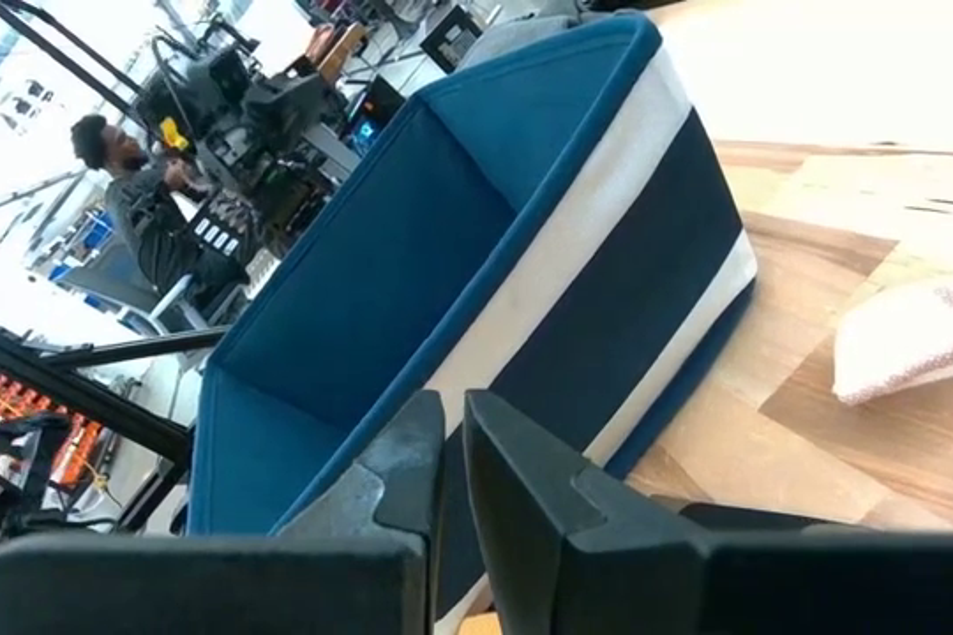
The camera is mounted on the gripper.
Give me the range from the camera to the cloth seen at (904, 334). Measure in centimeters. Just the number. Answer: 19.2
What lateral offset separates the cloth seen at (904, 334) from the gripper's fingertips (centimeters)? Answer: right 15.9
